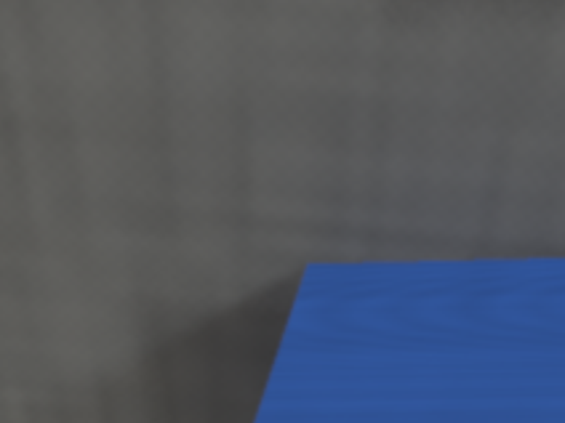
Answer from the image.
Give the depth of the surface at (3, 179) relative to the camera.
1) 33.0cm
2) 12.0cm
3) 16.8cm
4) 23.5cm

2

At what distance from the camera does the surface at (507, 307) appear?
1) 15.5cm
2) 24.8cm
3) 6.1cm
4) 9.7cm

4

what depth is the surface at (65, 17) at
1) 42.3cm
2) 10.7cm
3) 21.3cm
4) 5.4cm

2

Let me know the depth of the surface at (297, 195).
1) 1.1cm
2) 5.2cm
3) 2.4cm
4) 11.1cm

4

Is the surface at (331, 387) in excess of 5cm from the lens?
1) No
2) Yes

2

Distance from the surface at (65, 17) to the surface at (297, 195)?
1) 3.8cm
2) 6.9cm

1

